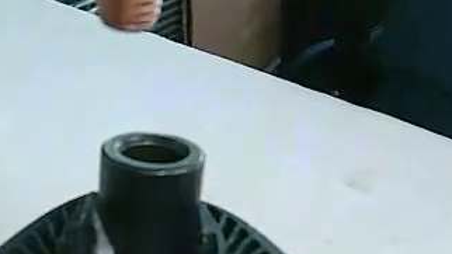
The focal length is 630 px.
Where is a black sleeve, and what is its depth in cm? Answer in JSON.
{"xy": [150, 181], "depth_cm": 11.3}
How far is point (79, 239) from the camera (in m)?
0.118
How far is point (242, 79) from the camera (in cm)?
49.6
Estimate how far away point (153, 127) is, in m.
0.423
